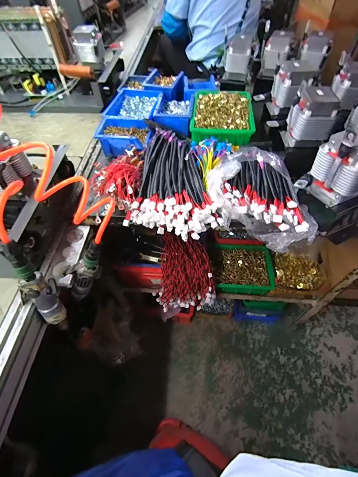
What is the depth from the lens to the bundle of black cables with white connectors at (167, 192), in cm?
58.9
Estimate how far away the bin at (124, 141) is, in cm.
68.7
